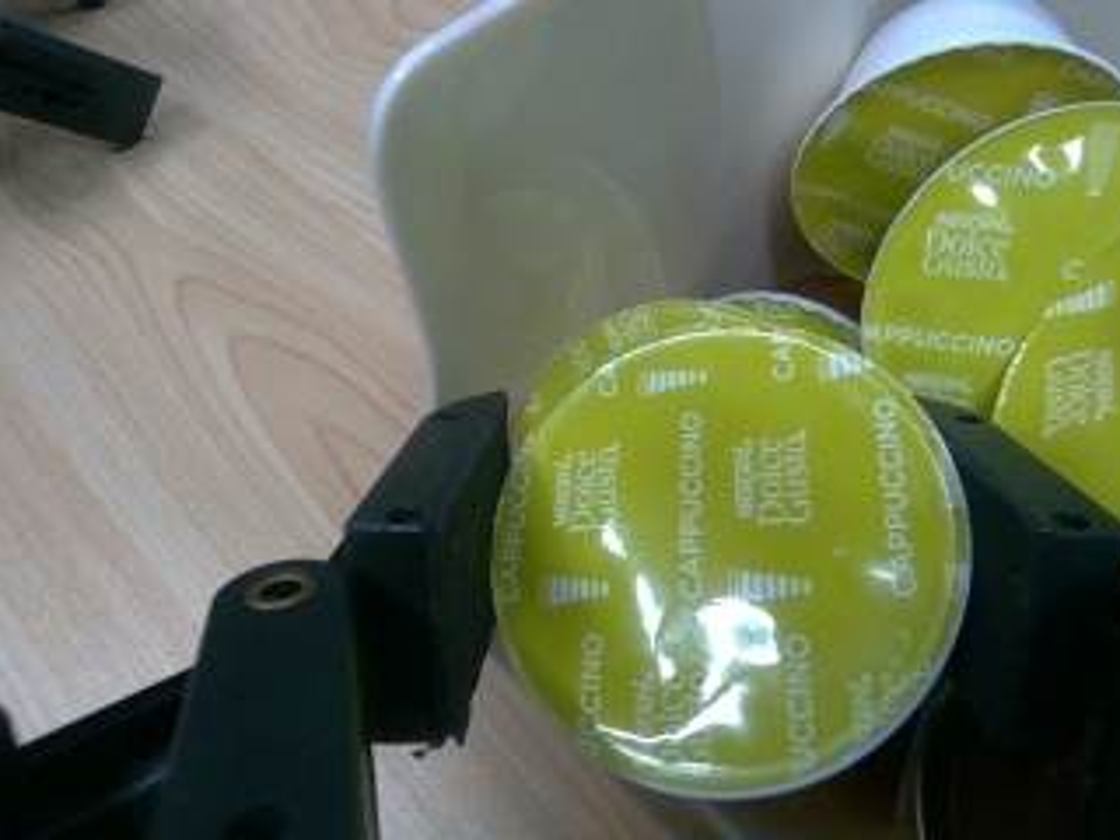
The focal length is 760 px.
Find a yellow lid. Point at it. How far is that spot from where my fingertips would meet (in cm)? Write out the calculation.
Where the fingertips would meet: at (681, 463), depth ~ 11.2 cm
Yellow lid: at (733, 519), depth ~ 8.1 cm
Ahead = object depth - fingertip depth = 8.1 - 11.2 = -3.1 cm
Right of the fingertips ~ 0.3 cm
Down from the fingertips ~ 0.4 cm
Straight-line distance = sqrt(ahead**2 + right**2 + down**2) = sqrt((-3.1)**2 + 0.3**2 + 0.4**2) = 3.1 cm
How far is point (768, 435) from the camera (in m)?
0.083
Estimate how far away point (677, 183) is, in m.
0.120
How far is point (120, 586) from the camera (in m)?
0.163
